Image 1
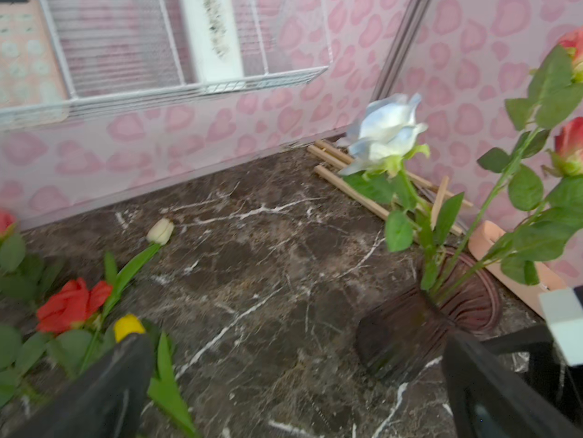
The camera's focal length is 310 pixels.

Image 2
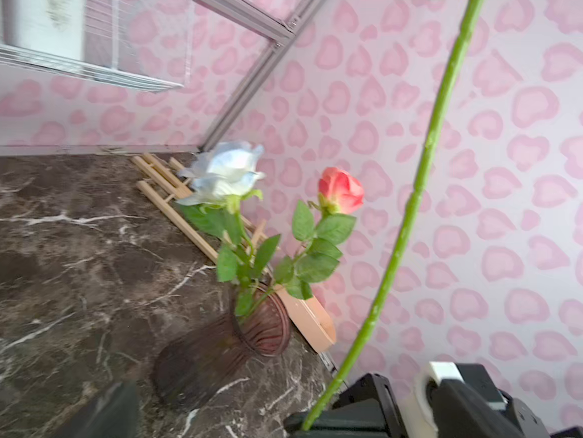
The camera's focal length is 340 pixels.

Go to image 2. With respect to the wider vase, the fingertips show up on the right side of the frame.
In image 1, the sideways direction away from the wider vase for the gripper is left.
